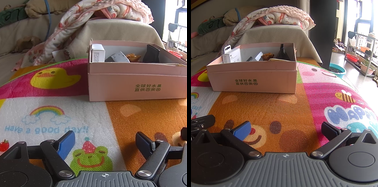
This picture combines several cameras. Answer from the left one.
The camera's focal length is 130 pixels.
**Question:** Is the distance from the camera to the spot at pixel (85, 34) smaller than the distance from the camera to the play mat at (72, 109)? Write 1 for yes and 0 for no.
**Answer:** 0

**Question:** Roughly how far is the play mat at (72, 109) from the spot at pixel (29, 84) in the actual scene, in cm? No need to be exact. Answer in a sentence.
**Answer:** In the real scene, the play mat at (72, 109) and the spot at pixel (29, 84) are separated by 14 cm, point to point.

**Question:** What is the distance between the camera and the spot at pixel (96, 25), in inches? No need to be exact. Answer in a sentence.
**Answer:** Relative to the camera, the spot at pixel (96, 25) sits at a depth of 16 in.

